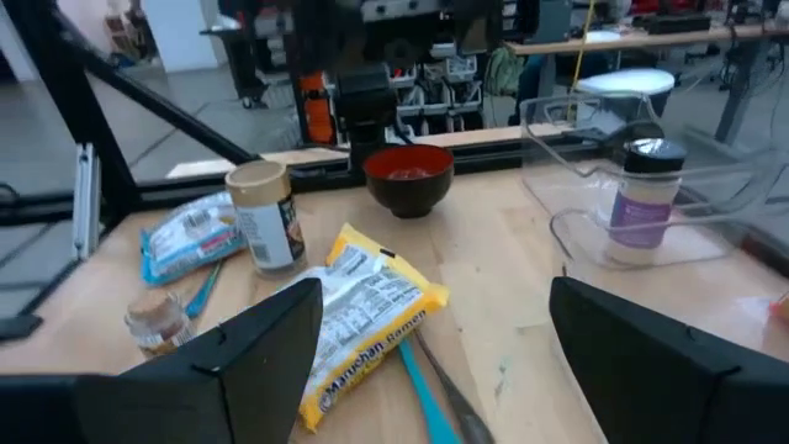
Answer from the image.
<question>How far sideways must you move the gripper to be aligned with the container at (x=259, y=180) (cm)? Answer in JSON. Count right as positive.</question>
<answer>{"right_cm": -13.9}</answer>
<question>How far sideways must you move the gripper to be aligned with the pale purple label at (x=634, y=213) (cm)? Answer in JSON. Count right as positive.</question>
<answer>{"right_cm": 20.4}</answer>
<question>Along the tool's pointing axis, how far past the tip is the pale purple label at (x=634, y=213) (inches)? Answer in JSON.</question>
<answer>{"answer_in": 9.6}</answer>
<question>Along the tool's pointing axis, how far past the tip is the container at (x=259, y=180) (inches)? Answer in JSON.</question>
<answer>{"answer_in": 10.4}</answer>
